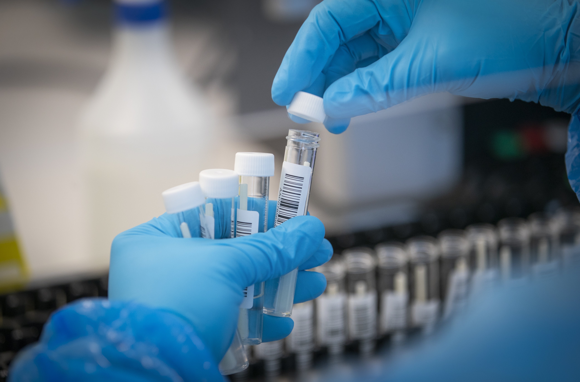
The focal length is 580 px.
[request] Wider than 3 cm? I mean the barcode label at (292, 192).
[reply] No.
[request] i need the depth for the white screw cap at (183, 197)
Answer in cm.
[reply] 27.2 cm.
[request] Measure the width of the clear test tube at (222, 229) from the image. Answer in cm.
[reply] 1.4 cm.
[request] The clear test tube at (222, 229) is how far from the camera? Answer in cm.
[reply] 31.9 cm.
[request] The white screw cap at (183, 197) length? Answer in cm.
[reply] 1.9 cm.
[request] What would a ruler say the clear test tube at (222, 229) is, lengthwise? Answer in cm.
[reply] 10.5 cm.
